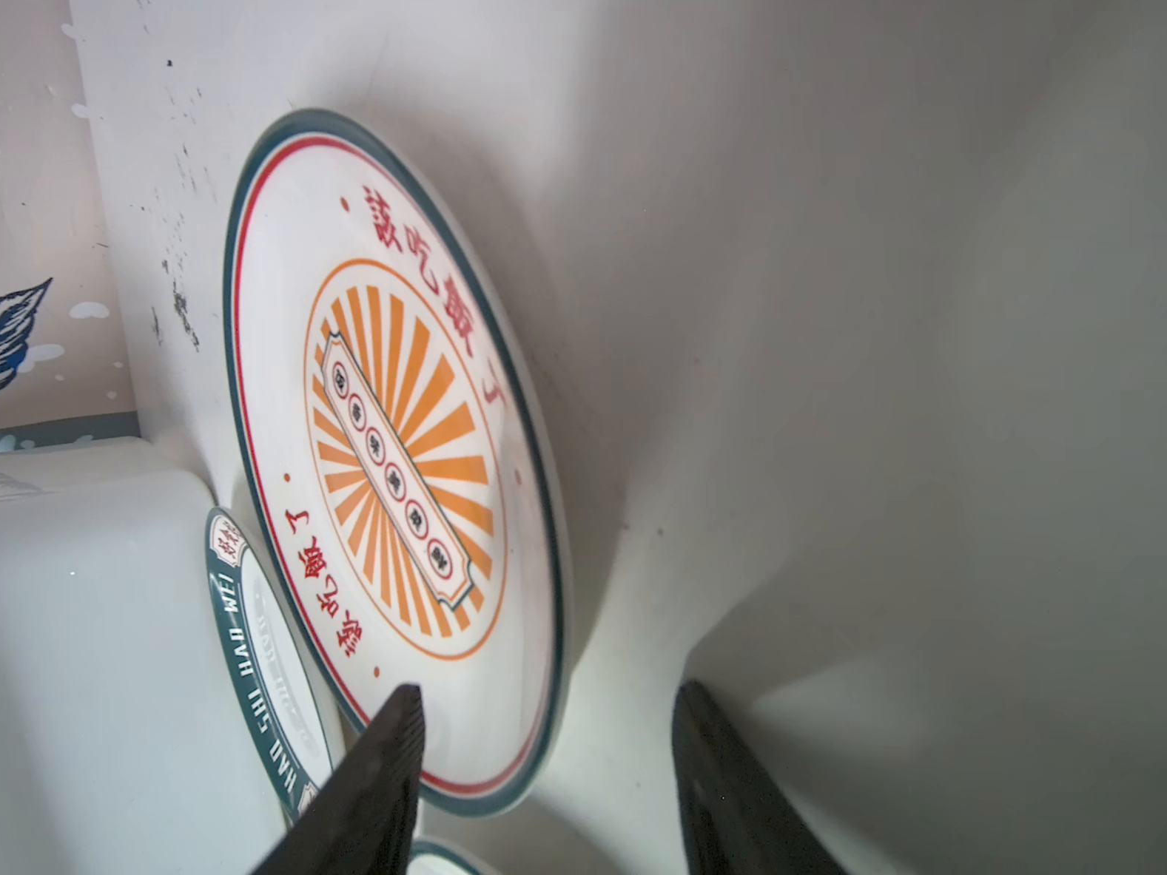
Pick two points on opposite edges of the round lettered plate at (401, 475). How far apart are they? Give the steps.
Actual size ~ 16.2 cm
Edge pixels: (302, 111), (494, 811)
Size in pixels = sqrt((494 - 302)**2 + (811 - 111)**2) = 726 px
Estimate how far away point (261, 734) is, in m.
0.321
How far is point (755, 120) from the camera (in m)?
0.067
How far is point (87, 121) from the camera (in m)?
0.397
